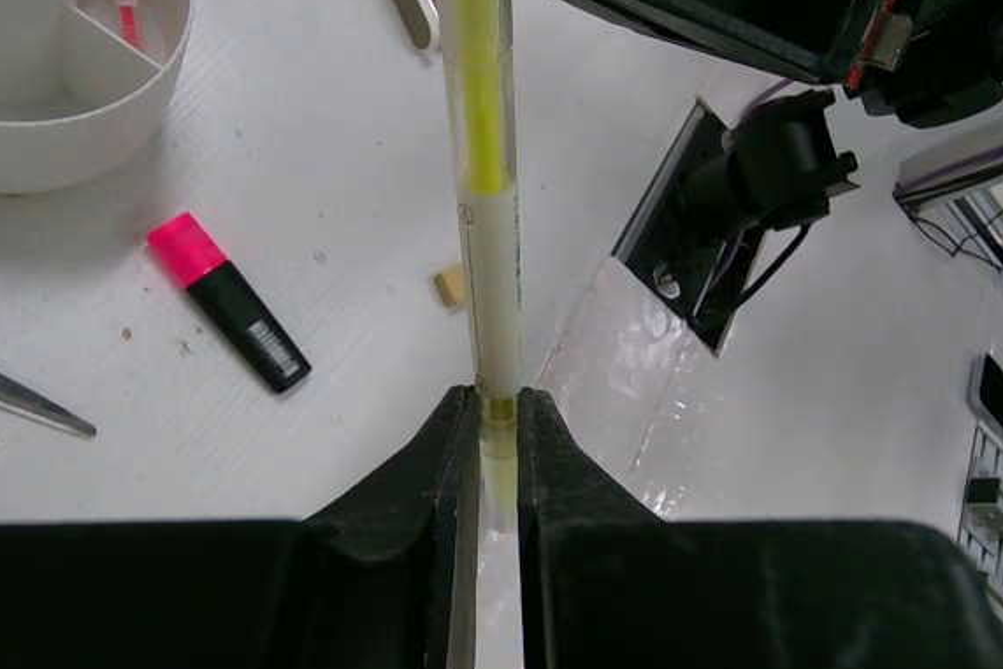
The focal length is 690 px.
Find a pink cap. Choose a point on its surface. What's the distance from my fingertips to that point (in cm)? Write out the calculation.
Where the fingertips would meet: pixel (504, 400), depth: about 14.9 cm
Pink cap: pixel (187, 248), depth: about 34.7 cm
Forward = object depth - fingertip depth = 34.7 - 14.9 = 19.8 cm
Right of the fingertips: about -16.9 cm
Down from the fingertips: about -5.6 cm
Total distance = sqrt(forward^2 + right^2 + down^2) = sqrt(19.8^2 + (-16.9)^2 + (-5.6)^2) = 26.6 cm
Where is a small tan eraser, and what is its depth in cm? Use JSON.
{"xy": [448, 287], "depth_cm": 43.3}
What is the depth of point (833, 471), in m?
0.62
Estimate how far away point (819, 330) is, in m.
0.65
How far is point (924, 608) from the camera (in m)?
0.03
